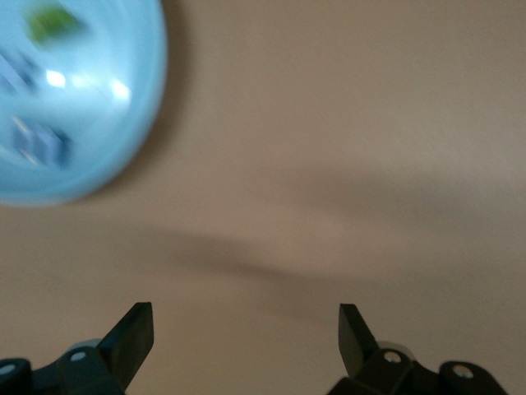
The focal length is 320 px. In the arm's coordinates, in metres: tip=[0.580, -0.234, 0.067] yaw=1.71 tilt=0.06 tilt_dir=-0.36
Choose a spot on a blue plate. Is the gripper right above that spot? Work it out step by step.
Blue plate: at (80, 90)
Where the gripper would land: (254, 271)
Error right in the image ≈ -0.114 m
Error up in the image ≈ 0.131 m
Image right, in the arm's axes = (cos(yaw), sin(yaw)) = (cos(1.71), sin(1.71)) = (-0.139, 0.990)
Image up, in the arm's axes = (-sin(yaw), cos(yaw)) = (-0.990, -0.139)
Move = error right × image right + error up × image up = -0.114 × (-0.139, 0.990) + 0.131 × (-0.990, -0.139) = (-0.114, -0.131) m
Goal = tip + move = (0.580, -0.234) + (-0.114, -0.131) = (0.466, -0.365) m
Length of the move = √((-0.114)² + (-0.131)²) = 0.174 m
Lined up (within 0.02 m)? 0.174 ≥ 0.02, so no
